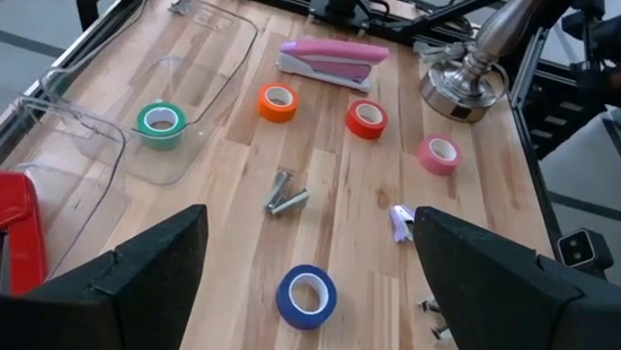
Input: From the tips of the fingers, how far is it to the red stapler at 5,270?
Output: 338 mm
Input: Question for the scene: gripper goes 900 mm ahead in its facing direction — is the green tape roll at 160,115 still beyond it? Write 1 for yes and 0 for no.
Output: 0
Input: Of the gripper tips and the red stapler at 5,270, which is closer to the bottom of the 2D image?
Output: the red stapler at 5,270
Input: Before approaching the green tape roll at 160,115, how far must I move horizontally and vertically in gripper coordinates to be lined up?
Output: 170 mm to the left, 48 mm down
